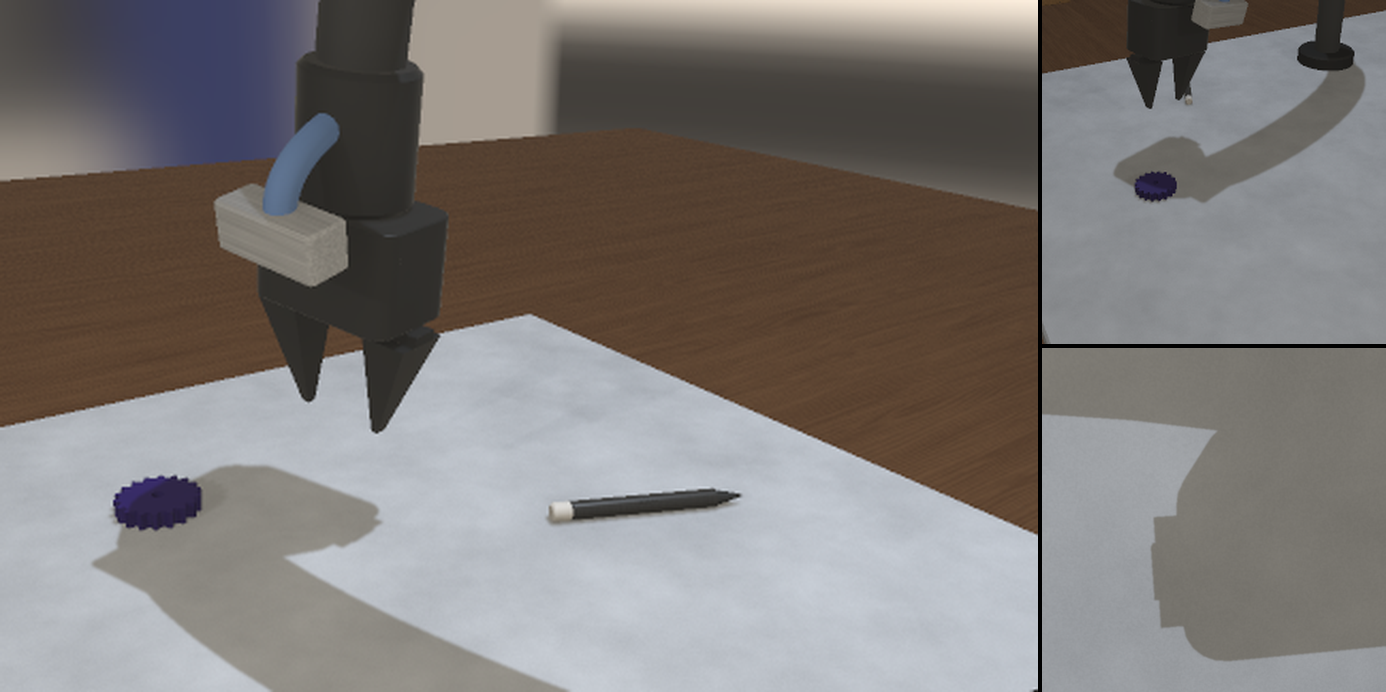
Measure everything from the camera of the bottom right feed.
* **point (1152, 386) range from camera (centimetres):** 14
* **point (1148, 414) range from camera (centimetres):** 15
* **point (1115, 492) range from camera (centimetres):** 15
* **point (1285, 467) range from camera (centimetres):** 15
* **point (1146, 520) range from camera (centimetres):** 15
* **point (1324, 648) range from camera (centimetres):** 16
